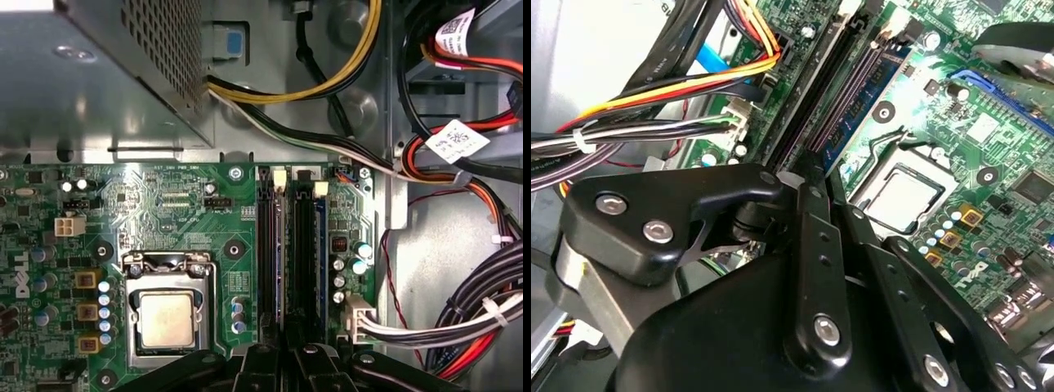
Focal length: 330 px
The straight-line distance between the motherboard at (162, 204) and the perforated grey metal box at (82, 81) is 12.0 cm.
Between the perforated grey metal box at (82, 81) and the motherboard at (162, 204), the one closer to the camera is the perforated grey metal box.
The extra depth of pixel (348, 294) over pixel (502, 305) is 4.9 cm.
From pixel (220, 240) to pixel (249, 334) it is 5.6 cm.
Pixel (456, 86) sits 18.9 cm from the camera.
